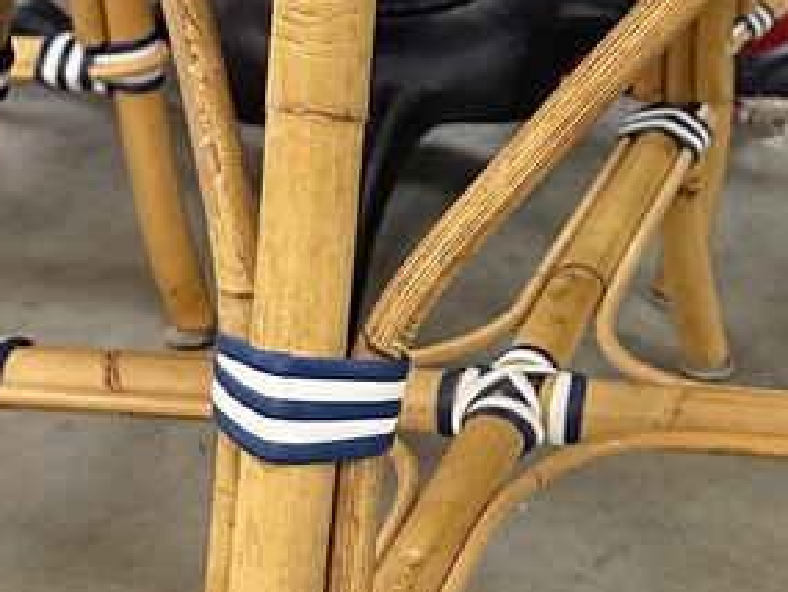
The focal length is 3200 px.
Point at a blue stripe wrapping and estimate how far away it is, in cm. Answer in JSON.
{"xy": [305, 402], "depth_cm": 95.7}
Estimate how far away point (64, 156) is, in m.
1.635
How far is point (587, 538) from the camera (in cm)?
130.5
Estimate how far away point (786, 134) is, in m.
1.645
